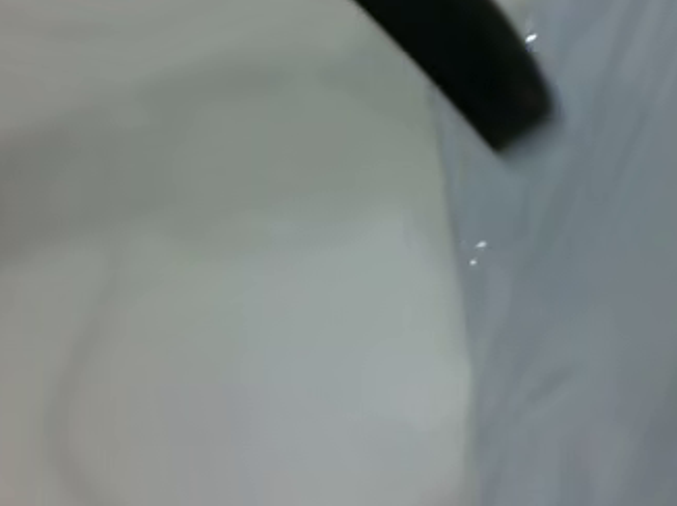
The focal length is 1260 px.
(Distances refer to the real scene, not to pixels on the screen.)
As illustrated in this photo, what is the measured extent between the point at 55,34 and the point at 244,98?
0.093 metres

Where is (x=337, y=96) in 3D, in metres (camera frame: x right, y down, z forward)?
(0.000, -0.053, 0.421)

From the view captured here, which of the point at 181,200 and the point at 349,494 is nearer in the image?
the point at 349,494

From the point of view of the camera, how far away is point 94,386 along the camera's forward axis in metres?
0.393

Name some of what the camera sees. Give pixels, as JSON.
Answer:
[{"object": "bag", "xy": [663, 343]}]

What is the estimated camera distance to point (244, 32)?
450mm

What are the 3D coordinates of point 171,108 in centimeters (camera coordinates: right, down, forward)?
(-5.8, -5.1, 44.3)

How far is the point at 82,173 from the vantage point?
44.1cm

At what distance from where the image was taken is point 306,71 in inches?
16.99

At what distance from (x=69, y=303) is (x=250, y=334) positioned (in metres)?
0.067

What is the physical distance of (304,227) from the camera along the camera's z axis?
39.8cm

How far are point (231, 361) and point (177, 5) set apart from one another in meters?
0.155

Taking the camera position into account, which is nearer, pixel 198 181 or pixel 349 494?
pixel 349 494

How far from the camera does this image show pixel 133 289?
407 mm

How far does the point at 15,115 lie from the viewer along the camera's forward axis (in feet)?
1.528

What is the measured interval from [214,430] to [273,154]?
0.320 ft

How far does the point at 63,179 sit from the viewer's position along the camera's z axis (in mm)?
442
